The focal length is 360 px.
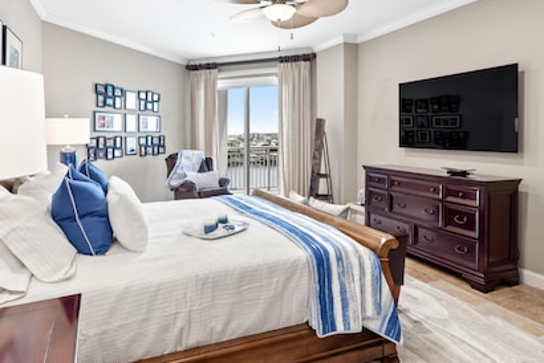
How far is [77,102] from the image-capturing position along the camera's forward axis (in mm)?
4314

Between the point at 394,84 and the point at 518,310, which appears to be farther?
the point at 394,84

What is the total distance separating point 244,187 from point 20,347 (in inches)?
219

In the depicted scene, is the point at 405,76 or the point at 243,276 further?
the point at 405,76

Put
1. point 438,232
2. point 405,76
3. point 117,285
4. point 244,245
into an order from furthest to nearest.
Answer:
1. point 405,76
2. point 438,232
3. point 244,245
4. point 117,285

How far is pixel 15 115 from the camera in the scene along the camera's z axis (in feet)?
2.54

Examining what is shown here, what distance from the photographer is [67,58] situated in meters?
4.14

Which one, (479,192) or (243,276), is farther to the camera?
(479,192)

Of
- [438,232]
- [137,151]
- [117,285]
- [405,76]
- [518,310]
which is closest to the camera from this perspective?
[117,285]

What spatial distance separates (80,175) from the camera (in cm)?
206

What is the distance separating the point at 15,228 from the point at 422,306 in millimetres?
2649

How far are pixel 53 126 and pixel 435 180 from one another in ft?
11.7

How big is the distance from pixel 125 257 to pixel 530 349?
7.86ft

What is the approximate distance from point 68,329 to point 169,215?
1.62m

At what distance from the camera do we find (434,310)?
276 centimetres

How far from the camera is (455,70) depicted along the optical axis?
3.67 metres

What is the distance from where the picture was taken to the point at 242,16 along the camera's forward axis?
117 inches

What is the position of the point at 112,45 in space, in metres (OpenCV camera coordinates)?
(-2.22, -1.89, 4.76)

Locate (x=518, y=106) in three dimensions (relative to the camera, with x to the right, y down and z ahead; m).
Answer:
(2.09, -0.65, 3.11)

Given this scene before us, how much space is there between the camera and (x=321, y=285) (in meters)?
1.85

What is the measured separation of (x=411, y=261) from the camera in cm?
383

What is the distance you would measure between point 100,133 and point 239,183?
8.65 feet

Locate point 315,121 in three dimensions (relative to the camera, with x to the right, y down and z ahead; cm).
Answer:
(66, -96, 559)
